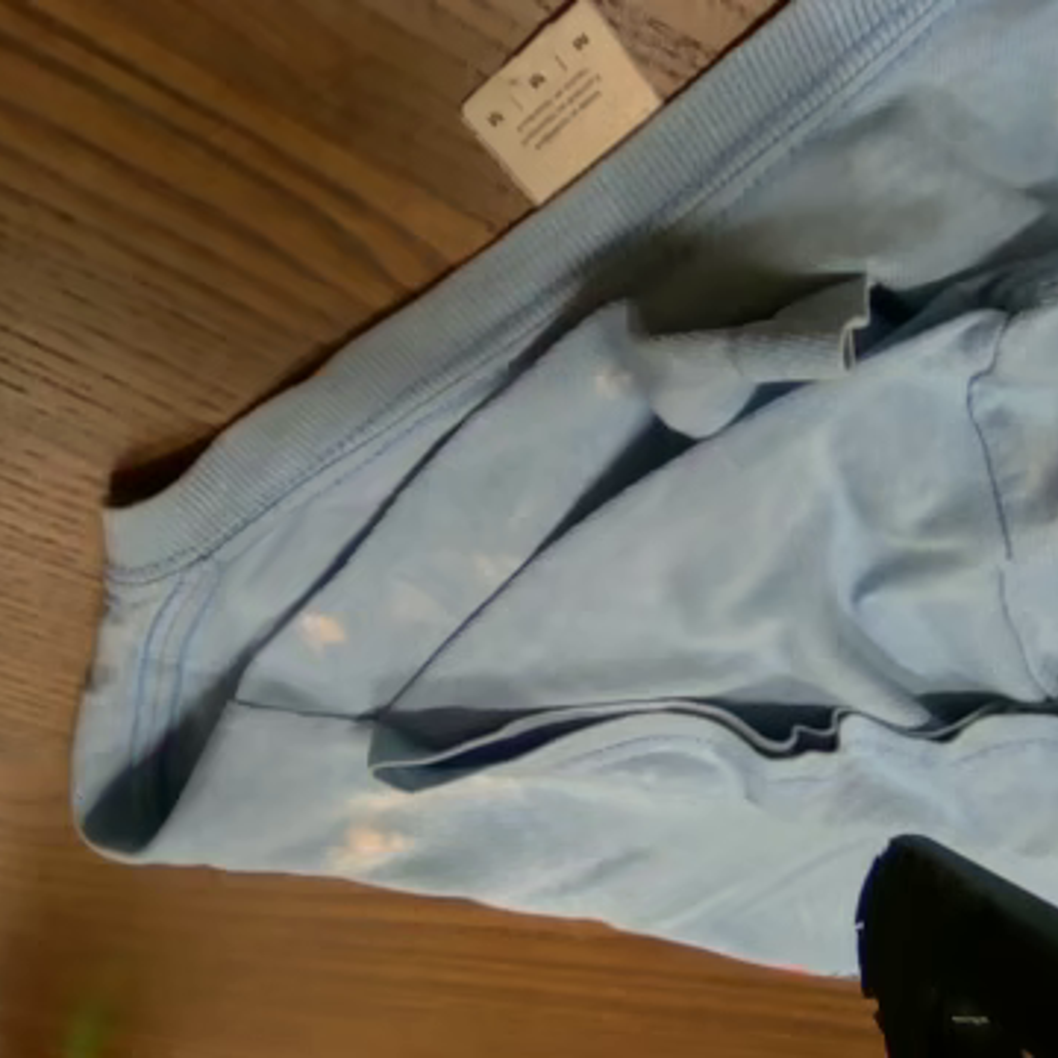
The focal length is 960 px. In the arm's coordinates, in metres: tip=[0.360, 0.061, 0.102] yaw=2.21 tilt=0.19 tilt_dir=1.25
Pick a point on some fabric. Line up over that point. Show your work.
Fabric: at (783, 539)
Going straight down, the gripper lands at: (355, 387)
Offset right in the image ≈ 0.092 m
Offset up in the image ≈ -0.039 m
Image right, in the arm's axes = (cos(yaw), sin(yaw)) = (cos(2.21), sin(2.21)) = (-0.597, 0.803)
Image up, in the arm's axes = (-sin(yaw), cos(yaw)) = (-0.803, -0.597)
Move = offset right * image right + offset up * image up = 0.092 * (-0.597, 0.803) + (-0.039) * (-0.803, -0.597) = (-0.024, 0.097) m
Target = tip + move = (0.360, 0.061) + (-0.024, 0.097) = (0.336, 0.158) m
Length of the move = sqrt((-0.024)^2 + 0.097^2) = 0.100 m
Lined up before the move (within 0.02 m)? 0.100 >= 0.02, so no
